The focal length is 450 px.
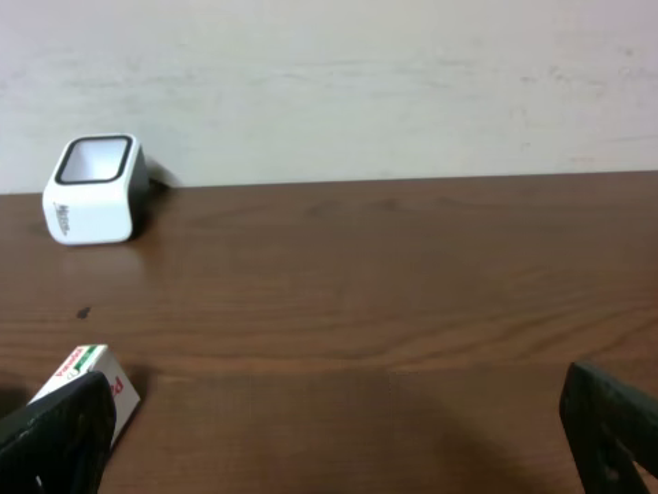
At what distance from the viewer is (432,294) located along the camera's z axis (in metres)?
0.395

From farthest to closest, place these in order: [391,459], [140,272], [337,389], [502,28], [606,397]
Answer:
[502,28] > [140,272] > [337,389] > [391,459] > [606,397]

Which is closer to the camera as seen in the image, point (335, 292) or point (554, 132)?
point (335, 292)

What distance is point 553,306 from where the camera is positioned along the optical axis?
37.6cm

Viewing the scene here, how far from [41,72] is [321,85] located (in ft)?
1.118

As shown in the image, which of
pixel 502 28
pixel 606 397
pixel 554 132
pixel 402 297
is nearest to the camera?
pixel 606 397

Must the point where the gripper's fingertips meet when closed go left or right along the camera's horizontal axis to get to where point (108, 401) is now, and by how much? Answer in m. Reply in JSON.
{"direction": "left", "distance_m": 0.047}

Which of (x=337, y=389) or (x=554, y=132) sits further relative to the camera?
(x=554, y=132)

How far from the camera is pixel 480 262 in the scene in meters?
0.435

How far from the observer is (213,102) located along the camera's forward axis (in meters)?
0.562

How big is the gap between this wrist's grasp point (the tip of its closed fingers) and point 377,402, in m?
0.213

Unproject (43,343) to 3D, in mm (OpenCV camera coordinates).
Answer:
(-227, 77, 351)

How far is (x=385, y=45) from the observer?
53.5cm

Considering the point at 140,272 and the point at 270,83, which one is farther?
the point at 270,83

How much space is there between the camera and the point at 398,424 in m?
0.279

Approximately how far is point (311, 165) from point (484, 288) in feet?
0.999

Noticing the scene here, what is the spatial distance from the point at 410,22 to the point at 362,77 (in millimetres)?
83

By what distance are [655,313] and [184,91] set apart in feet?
1.801

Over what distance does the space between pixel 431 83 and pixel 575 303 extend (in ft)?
1.061

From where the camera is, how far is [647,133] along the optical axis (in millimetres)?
602

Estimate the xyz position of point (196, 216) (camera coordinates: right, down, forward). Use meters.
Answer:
(-0.161, -0.037, 0.540)

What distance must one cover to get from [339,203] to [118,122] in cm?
30.3

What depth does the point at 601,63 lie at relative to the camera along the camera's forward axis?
554 mm

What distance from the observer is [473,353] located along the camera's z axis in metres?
0.330

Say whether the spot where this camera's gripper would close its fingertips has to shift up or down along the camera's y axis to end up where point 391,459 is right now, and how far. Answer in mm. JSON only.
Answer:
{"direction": "down", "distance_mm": 90}

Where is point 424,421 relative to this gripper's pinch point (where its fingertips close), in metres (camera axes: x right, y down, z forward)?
(0.060, 0.076, 0.186)

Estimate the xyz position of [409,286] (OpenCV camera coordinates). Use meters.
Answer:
(0.073, 0.036, 0.406)
